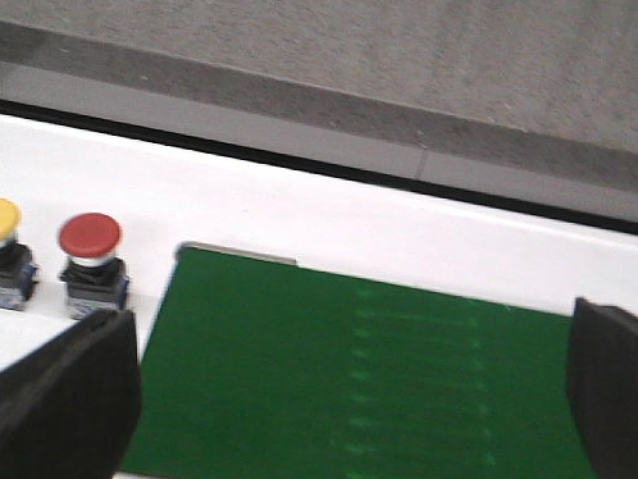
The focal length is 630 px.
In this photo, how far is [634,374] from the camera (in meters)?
0.086

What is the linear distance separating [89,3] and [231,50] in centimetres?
14.0

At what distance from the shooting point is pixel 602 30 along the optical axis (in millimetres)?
719

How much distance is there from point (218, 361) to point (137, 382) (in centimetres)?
27.5

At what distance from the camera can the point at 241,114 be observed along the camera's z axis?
0.574 meters

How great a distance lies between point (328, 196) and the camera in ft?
1.923

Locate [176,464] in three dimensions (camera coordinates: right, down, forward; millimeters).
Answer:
(-71, 112, 327)

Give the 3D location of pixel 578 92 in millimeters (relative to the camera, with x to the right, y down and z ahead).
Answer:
(254, -144, 599)

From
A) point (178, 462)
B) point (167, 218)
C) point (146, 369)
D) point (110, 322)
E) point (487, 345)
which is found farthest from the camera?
point (167, 218)

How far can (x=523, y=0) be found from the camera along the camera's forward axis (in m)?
0.744

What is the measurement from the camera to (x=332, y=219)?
565 mm

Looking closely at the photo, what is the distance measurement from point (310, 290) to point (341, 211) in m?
0.172

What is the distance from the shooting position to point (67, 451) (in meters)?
0.081

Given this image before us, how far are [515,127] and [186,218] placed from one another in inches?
11.65

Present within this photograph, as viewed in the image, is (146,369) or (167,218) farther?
(167,218)

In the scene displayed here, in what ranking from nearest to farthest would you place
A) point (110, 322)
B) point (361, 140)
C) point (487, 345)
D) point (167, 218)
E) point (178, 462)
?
point (110, 322) < point (178, 462) < point (487, 345) < point (167, 218) < point (361, 140)

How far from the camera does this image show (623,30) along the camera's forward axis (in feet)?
2.390

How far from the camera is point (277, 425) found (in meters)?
0.348

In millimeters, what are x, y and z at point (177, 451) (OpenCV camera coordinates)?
(-71, 107, 332)

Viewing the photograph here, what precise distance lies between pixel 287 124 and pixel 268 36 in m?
0.087

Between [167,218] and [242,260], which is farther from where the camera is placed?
[167,218]

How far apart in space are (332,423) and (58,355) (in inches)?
11.29

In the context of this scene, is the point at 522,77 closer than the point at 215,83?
No
